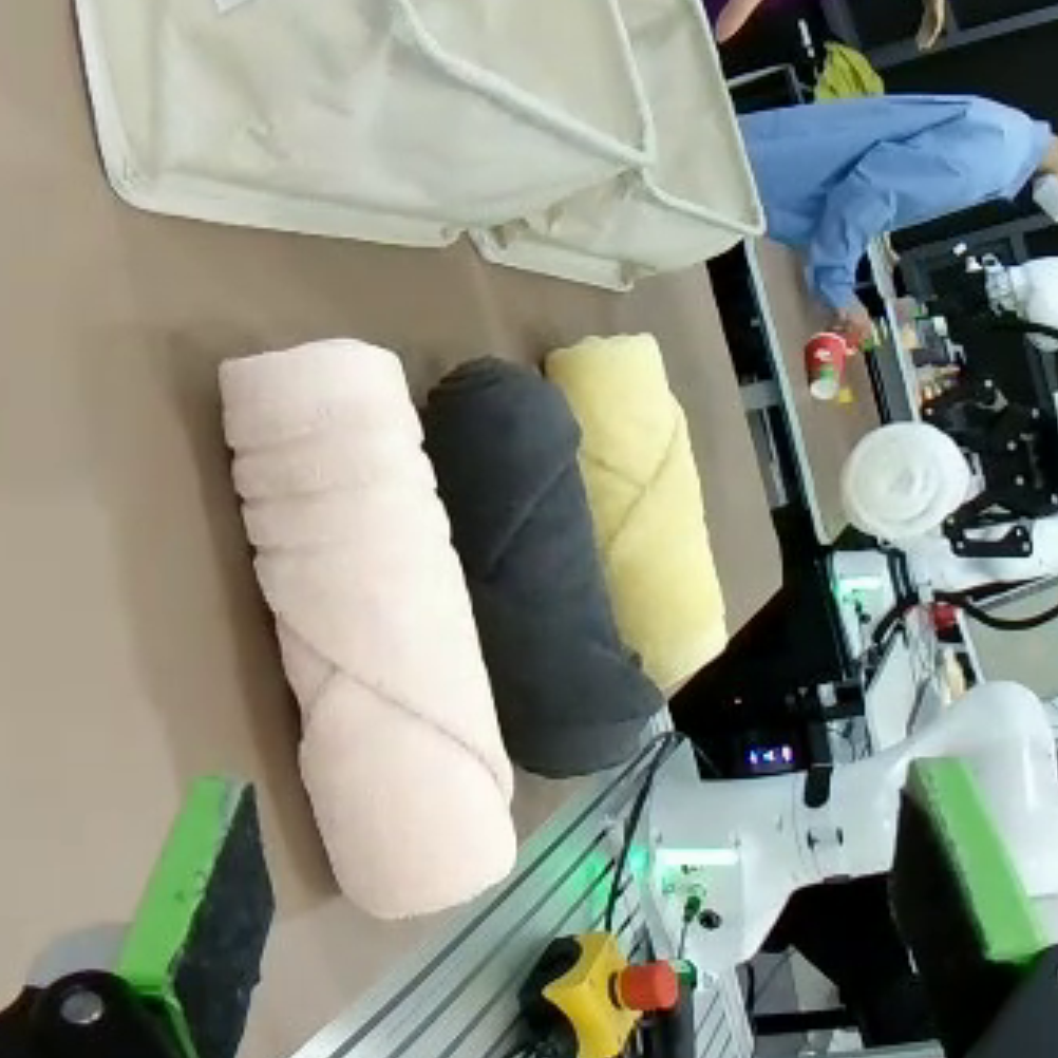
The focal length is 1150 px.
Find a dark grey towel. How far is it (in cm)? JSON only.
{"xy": [578, 698], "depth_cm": 53.9}
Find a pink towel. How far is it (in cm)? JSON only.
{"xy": [359, 571], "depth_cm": 40.1}
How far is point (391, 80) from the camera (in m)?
0.381
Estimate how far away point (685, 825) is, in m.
1.050
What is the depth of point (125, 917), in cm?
32.6
